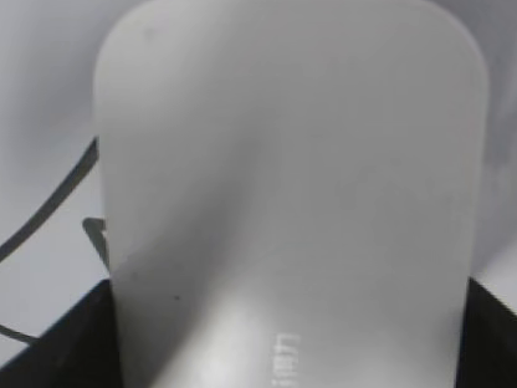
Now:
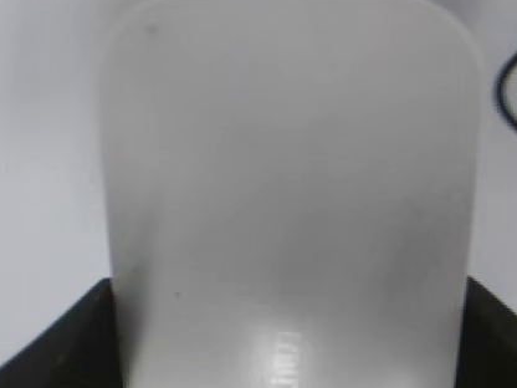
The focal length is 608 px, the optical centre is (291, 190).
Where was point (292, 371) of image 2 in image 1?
moved
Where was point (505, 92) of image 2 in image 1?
out of view
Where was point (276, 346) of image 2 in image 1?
moved
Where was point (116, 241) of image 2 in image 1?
moved
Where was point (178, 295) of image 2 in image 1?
moved
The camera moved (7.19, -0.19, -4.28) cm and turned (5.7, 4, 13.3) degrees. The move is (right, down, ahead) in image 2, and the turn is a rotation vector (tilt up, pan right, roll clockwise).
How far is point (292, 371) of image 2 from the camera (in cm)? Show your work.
Match in image 1: it moved, so can't triangulate
Estimated depth ~ 10.7 cm
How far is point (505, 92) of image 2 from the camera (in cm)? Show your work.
Match in image 1: out of view, so can't triangulate
Estimated depth ~ 18.2 cm
